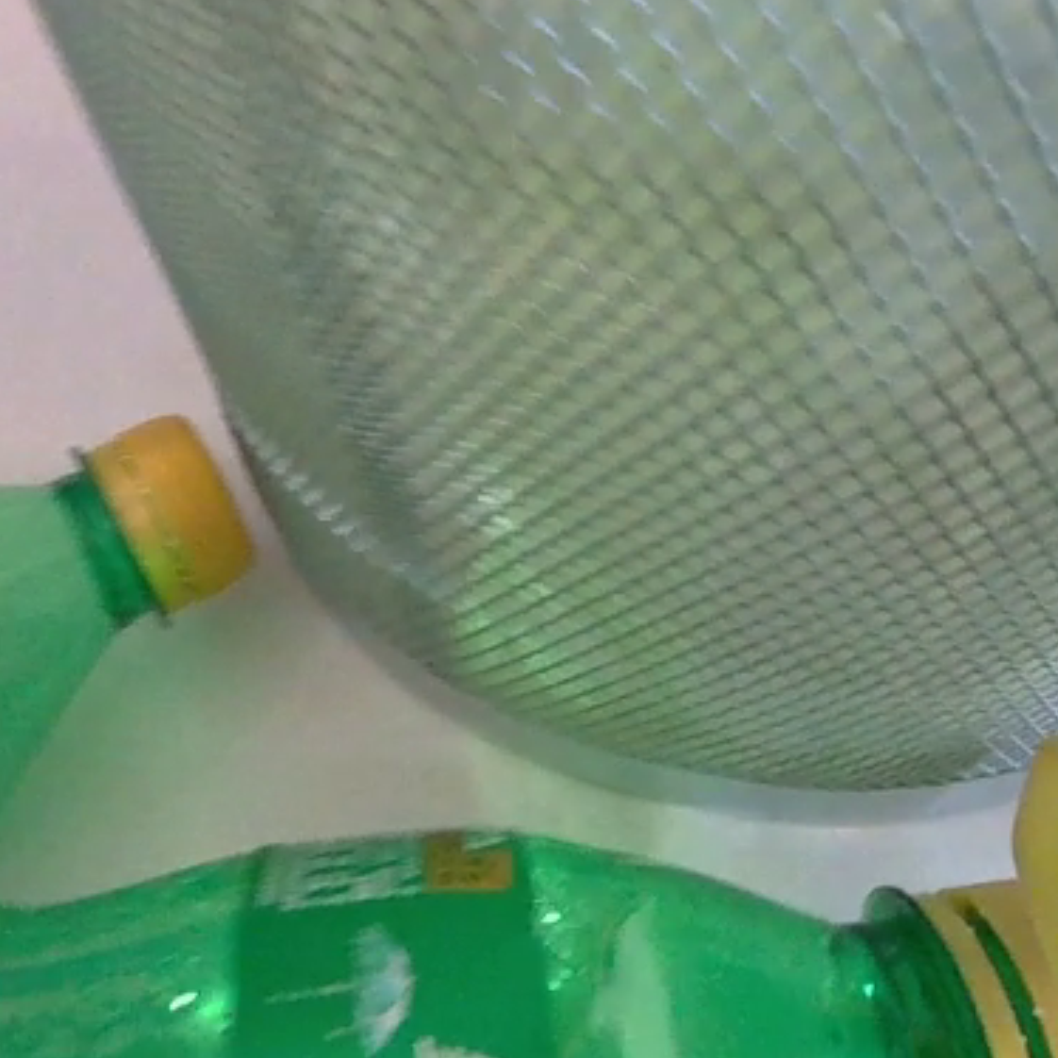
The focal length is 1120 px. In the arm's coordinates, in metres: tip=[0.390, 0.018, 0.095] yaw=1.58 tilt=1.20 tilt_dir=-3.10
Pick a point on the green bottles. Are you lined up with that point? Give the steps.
Green bottles: pixel (383, 957)
Where the gripper would land if lowered vertically: (493, 890)
Offset right in the picture ≈ -0.011 m
Offset up in the picture ≈ -0.007 m
Picture right, in the arm's axes = (cos(yaw), sin(yaw)) = (cos(1.58), sin(1.58)) = (-0.009, 1.000)
Picture up, in the arm's axes = (-sin(yaw), cos(yaw)) = (-1.000, -0.009)
Move = offset right × picture right + offset up × picture up = -0.011 × (-0.009, 1.000) + (-0.007) × (-1.000, -0.009) = (0.007, -0.011) m
New position = tip + move = (0.390, 0.018) + (0.007, -0.011) = (0.397, 0.007) m
Distance to move = √(0.007² + (-0.011)²) = 0.013 m
Lined up (within 0.02 m)? 0.013 < 0.02, so yes
